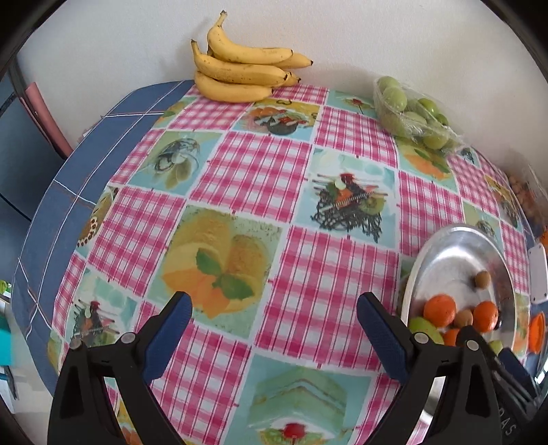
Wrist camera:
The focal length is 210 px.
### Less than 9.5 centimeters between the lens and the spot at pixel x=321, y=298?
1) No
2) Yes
1

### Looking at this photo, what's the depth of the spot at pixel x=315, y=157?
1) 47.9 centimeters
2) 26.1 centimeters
2

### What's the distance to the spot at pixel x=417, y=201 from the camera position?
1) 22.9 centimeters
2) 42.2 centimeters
1

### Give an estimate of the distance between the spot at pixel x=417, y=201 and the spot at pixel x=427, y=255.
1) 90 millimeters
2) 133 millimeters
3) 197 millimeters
1

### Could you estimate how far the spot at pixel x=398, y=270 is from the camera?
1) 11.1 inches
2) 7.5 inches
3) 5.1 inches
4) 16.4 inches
2

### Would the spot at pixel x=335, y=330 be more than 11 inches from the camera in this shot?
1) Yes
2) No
2

